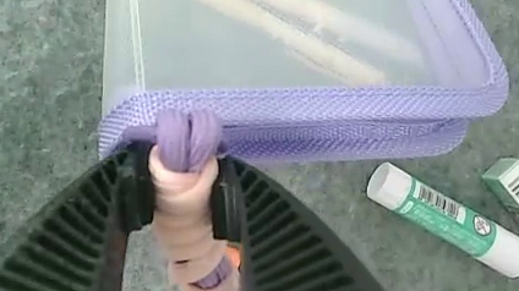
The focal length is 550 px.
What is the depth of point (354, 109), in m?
0.157
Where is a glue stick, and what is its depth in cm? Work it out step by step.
Position in the image: (394, 187)
Edges: (441, 238), (460, 205)
Size in pixels = sqrt((460 - 441)^2 + (238 - 205)^2) = 38 px
True size: about 1.8 cm
Distance from the camera = focal length * true size / size in pixels = 550 * 1.8 / 38 = 26.1 cm
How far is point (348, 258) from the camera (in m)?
0.092
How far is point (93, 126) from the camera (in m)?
0.271
